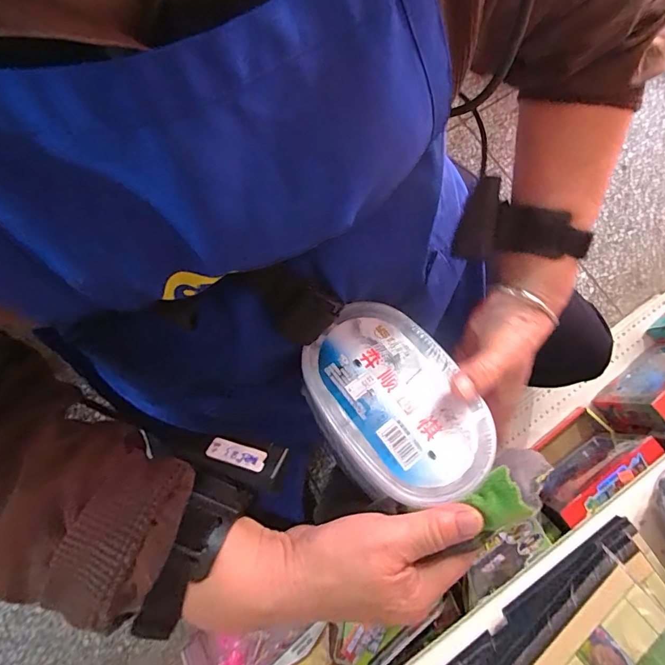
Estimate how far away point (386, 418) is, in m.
0.279
